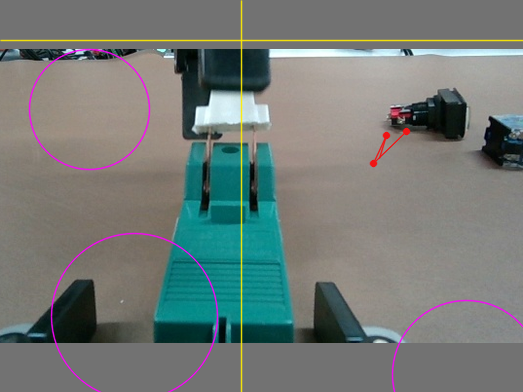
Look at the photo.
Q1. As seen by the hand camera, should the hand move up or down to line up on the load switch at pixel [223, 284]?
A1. Up.

